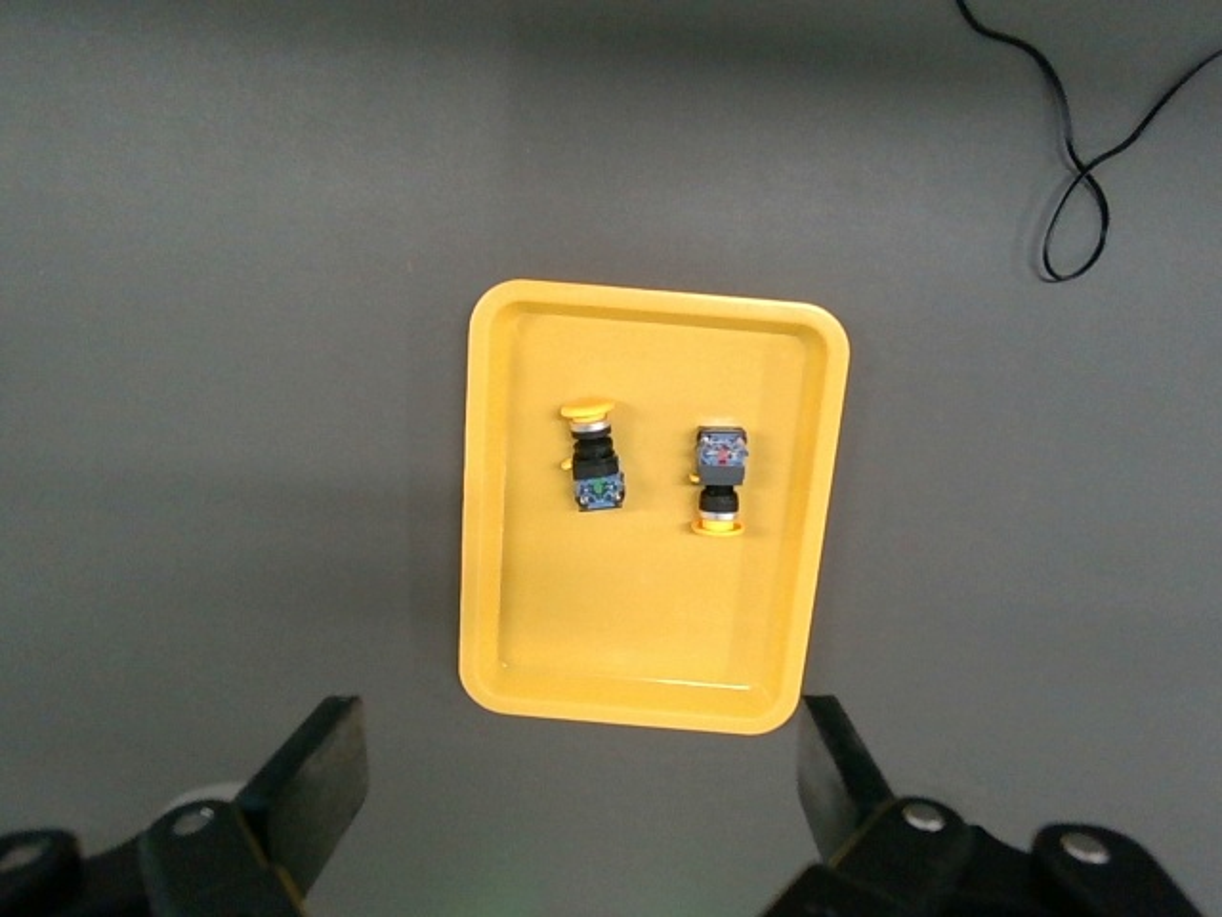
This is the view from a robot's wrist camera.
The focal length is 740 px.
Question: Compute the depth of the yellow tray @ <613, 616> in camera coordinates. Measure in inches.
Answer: 23.2 in

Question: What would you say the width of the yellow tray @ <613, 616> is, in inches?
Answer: 10.4 in

